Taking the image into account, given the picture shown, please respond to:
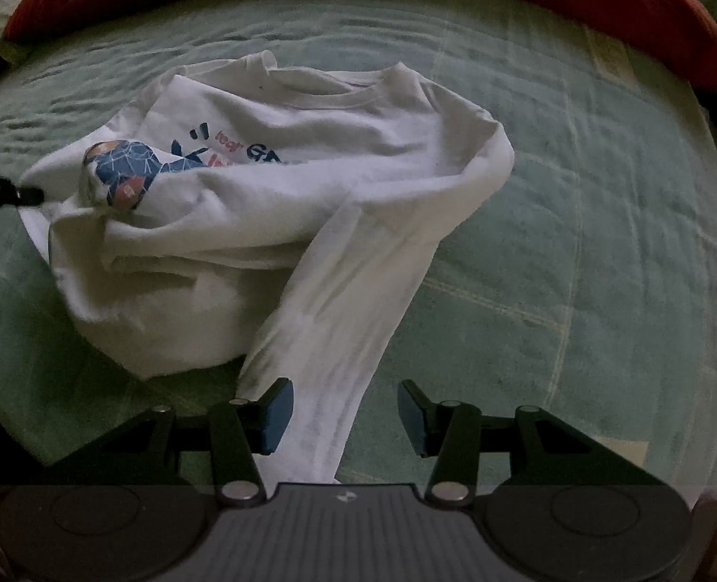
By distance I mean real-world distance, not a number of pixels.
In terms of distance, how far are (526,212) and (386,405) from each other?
19.6cm

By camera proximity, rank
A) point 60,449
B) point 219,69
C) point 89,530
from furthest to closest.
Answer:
point 219,69 > point 60,449 > point 89,530

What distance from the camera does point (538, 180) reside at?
11.10 inches

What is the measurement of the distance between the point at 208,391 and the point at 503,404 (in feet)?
0.725

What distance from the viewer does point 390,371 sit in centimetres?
24.8

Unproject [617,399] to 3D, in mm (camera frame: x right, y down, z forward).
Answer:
(225, 89, 237)

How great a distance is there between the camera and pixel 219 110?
1.019 ft

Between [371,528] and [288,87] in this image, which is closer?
[371,528]

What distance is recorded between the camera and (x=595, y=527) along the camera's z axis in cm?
4.2

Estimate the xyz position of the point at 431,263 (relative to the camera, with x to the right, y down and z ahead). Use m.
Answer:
(0.056, -0.021, 0.270)

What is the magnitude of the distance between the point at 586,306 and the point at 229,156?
344 millimetres

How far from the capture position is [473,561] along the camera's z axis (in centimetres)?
4.0

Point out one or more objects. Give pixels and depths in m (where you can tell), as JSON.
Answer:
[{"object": "white long-sleeved shirt", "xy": [320, 182]}, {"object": "green bedspread", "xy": [597, 244], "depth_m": 0.267}]

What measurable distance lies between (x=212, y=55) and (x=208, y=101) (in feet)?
0.421

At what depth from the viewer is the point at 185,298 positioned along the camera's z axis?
0.187m

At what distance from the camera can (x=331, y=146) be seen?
29.6cm

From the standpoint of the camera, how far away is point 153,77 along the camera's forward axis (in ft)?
1.197

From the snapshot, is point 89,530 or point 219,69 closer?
point 89,530
